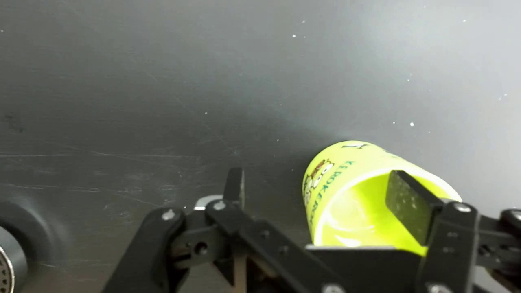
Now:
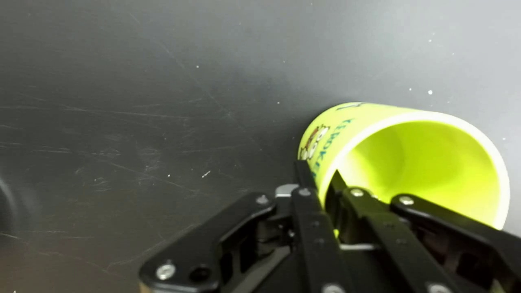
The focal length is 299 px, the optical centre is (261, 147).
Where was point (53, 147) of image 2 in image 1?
[84, 187]
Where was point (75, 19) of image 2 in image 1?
[99, 78]
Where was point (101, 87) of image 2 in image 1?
[124, 134]
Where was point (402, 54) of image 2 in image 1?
[385, 93]
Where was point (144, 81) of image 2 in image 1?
[160, 127]
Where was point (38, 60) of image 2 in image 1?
[70, 114]
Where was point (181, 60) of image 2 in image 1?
[192, 108]
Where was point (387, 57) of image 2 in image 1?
[372, 96]
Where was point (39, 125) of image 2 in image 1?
[71, 168]
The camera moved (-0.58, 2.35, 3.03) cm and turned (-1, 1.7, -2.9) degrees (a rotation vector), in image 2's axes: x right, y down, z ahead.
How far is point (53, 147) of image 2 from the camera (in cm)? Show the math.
In image 1: (84, 187)
Lens distortion: small
Corrected for the turn = (84, 187) rotated by (1, -1.7, 2.9) degrees = (70, 173)
Shift in y = 173 - 147 = 26 px
Pixels from centre = 173 - 147 = 26 px
Depth = (focal length * move down - pixels from centre * move ahead) / shift = (299 * 2.35 - 26 * 3.03) / 26 = (702.65 - 78.78) / 26 = 623.87 / 26 = 24.0 cm
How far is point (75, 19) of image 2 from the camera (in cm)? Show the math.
In image 1: (99, 78)
Lens distortion: small
Corrected for the turn = (99, 78) rotated by (1, -1.7, 2.9) degrees = (91, 63)
Shift in y = 63 - 19 = 44 px
Pixels from centre = 63 - 147 = -84 px
Depth = (focal length * move down - pixels from centre * move ahead) / shift = (299 * 2.35 - (-84) * 3.03) / 44 = (702.65 - (-254.52)) / 44 = 957.17 / 44 = 21.8 cm
